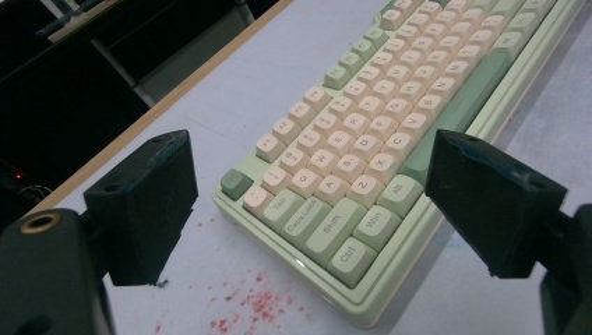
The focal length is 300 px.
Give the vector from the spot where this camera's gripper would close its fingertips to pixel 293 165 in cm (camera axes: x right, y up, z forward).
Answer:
(-0.6, -0.3, 10.0)

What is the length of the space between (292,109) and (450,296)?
16.3 centimetres

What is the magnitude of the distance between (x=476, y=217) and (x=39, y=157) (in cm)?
192.9

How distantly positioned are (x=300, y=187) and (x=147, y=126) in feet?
1.117

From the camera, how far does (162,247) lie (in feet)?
0.263

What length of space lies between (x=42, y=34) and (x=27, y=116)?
0.533m

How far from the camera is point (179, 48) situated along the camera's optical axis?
1621 mm

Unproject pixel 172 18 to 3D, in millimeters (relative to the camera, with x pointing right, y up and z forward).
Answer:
(-635, 765, 1543)

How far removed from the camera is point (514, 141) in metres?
0.192

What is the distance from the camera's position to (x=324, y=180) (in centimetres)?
19.3

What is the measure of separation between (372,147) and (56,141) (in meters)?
1.793

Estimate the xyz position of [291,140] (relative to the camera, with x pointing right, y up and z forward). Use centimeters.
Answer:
(-0.4, 2.1, 23.1)

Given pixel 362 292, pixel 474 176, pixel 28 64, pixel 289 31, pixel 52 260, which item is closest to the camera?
pixel 52 260

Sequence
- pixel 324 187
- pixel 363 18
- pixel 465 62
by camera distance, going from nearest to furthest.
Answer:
1. pixel 324 187
2. pixel 465 62
3. pixel 363 18

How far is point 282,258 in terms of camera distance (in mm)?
179

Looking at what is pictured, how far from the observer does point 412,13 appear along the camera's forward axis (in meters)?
0.280

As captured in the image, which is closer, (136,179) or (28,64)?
(136,179)

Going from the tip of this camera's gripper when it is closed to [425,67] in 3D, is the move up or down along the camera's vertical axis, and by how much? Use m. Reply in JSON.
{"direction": "up", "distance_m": 0.070}

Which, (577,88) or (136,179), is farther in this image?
(577,88)

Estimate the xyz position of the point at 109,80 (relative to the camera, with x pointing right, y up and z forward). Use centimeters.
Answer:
(-91.0, 42.8, 146.6)

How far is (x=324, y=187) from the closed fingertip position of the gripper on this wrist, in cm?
8.4

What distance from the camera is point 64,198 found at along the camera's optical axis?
381mm

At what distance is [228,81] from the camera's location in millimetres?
414

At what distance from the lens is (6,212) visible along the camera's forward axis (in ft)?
4.340

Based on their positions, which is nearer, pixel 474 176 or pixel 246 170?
pixel 474 176

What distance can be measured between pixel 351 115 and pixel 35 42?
1.373 m

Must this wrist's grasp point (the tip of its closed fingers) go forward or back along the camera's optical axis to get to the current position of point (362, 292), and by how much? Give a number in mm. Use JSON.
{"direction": "forward", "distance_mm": 41}
